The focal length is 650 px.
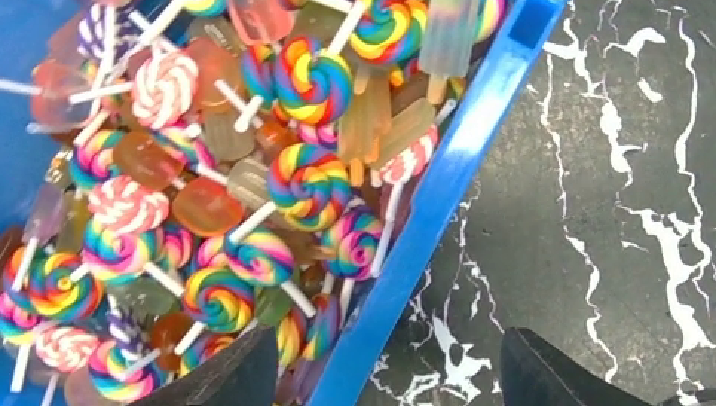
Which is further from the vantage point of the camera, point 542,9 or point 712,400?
point 712,400

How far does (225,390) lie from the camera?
0.345ft

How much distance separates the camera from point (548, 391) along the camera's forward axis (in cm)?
9.8

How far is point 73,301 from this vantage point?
23.4 cm

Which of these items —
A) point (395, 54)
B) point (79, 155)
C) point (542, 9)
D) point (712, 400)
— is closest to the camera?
point (542, 9)

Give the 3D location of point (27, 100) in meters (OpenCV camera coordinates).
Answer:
(-0.107, -0.033, 0.219)

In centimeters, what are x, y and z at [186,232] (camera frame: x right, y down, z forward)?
(-5.9, 1.1, 22.6)

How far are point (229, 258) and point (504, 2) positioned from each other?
0.387ft

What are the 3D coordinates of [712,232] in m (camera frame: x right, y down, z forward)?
(0.147, 0.012, 0.258)

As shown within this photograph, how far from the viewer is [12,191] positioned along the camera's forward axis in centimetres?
23.6

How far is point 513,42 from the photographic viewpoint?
0.156m

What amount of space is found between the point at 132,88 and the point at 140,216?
0.135 feet

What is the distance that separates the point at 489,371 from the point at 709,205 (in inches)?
4.50

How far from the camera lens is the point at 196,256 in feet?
0.742

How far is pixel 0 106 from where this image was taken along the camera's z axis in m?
0.210

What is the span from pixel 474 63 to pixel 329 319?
95mm

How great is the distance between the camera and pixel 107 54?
0.704ft

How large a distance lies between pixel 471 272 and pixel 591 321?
0.181 ft

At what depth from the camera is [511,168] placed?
0.267 meters

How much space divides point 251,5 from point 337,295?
0.319ft

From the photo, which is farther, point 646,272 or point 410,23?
point 646,272

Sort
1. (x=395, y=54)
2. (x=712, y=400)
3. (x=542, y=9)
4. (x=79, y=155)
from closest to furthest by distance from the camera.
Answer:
1. (x=542, y=9)
2. (x=395, y=54)
3. (x=79, y=155)
4. (x=712, y=400)

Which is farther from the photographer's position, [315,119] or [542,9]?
[315,119]
